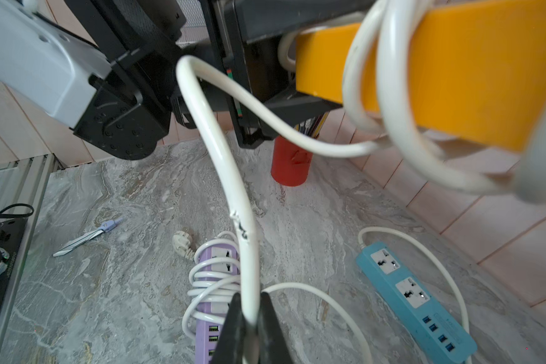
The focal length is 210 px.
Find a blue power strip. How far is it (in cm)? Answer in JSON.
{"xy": [443, 339], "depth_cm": 27.8}
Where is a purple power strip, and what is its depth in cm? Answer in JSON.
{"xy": [207, 330], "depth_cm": 24.9}
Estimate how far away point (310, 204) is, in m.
0.466
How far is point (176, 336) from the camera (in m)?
0.292
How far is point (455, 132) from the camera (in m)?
0.058
